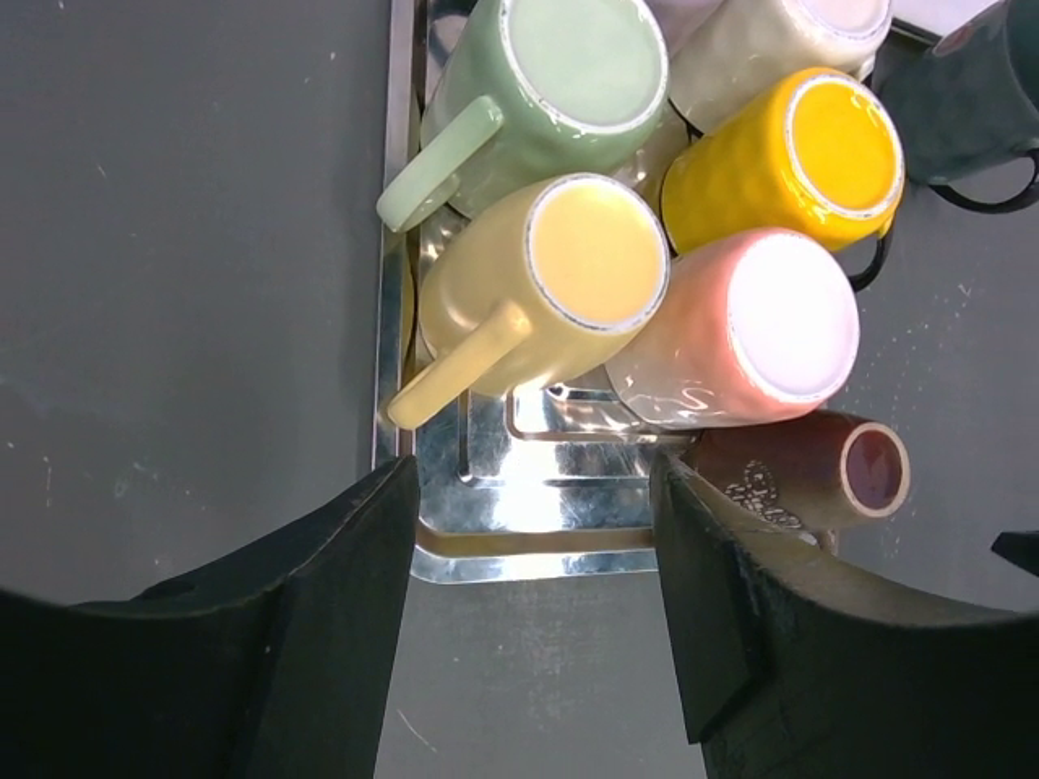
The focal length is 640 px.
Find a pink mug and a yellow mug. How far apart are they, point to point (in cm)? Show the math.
Pink mug: pixel (749, 341), depth ~ 25.0 cm
Yellow mug: pixel (806, 161), depth ~ 27.6 cm
Difference across the image ~ 8.8 cm
Depth difference = 27.6 - 25.0 = 2.6 cm
Straight-line distance = sqrt(difference across the image**2 + depth difference**2) = sqrt(8.8**2 + 2.6**2) = 9.2 cm
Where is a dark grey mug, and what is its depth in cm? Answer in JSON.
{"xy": [961, 106], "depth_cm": 36.9}
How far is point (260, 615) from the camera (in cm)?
6.6
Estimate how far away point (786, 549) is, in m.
0.090
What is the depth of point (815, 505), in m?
0.278
